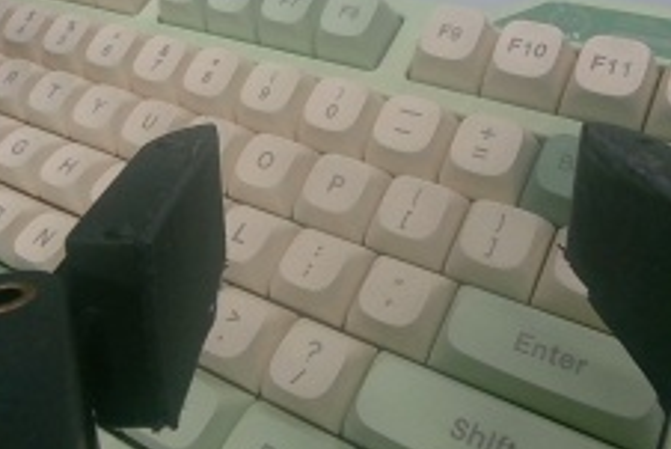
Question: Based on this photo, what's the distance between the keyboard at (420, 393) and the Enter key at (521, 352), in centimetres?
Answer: 2.0 cm

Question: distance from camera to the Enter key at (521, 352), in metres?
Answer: 0.117 m

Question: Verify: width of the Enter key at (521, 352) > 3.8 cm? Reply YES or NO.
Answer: NO

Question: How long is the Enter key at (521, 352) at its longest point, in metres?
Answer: 0.038 m

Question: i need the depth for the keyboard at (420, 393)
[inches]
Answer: 4.6 in

